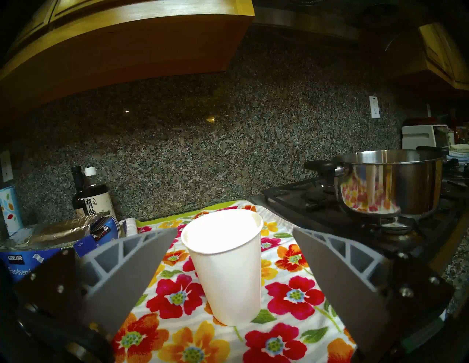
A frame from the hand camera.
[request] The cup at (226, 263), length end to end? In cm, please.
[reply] 12.4 cm.
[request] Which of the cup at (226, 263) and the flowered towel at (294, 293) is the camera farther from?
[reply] The flowered towel.
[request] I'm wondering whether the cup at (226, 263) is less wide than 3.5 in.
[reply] Yep.
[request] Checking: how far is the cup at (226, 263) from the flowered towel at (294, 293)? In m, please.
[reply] 0.122 m.
